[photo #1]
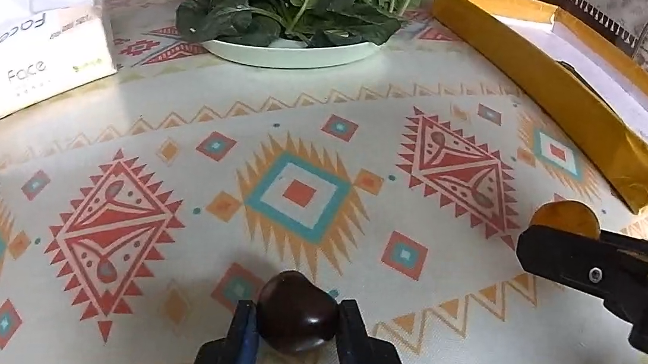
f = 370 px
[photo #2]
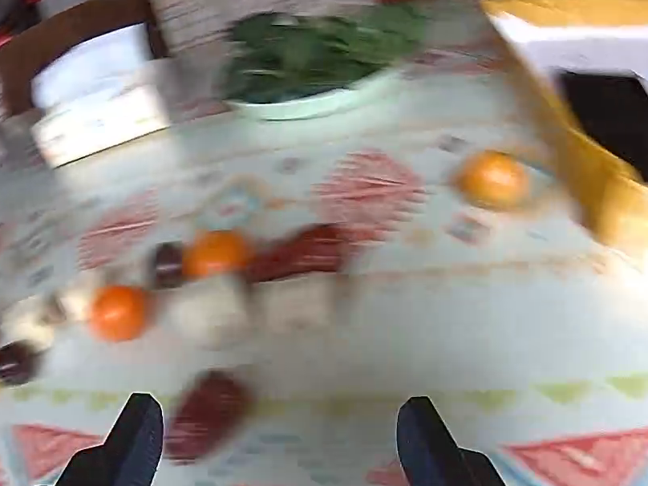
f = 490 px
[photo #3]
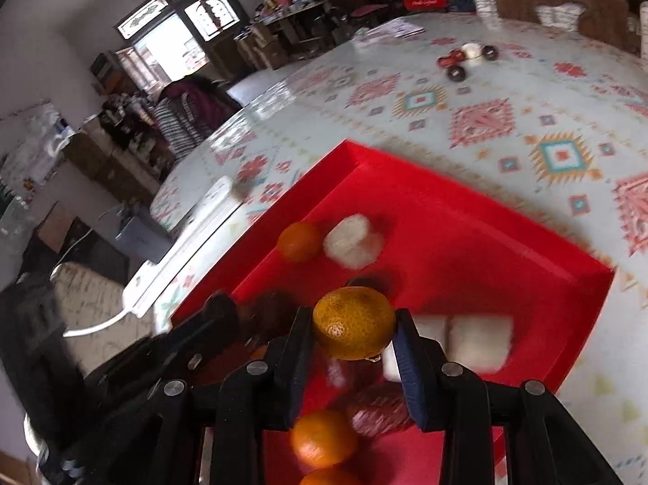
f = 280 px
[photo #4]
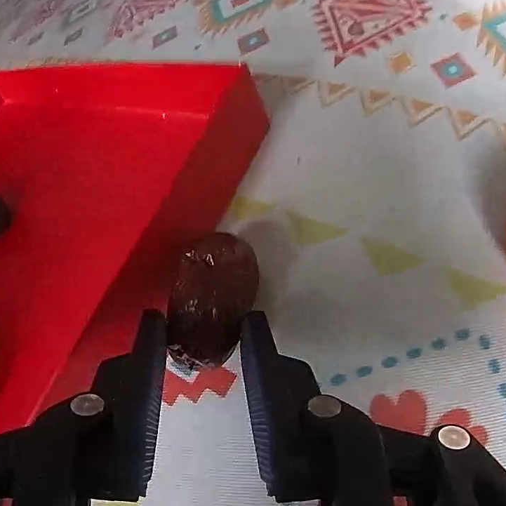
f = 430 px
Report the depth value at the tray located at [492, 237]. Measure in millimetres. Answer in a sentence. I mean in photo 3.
The camera is separated from the tray located at [492, 237] by 175 mm.
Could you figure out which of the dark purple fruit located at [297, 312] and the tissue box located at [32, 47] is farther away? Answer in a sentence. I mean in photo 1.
Of the dark purple fruit located at [297, 312] and the tissue box located at [32, 47], the one sitting further away is the tissue box.
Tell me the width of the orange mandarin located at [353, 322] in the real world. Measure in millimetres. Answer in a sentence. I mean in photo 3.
To grasp the orange mandarin located at [353, 322], the gripper must open about 33 mm.
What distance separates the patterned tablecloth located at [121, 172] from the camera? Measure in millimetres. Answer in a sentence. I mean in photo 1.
The patterned tablecloth located at [121, 172] is at a depth of 181 mm.
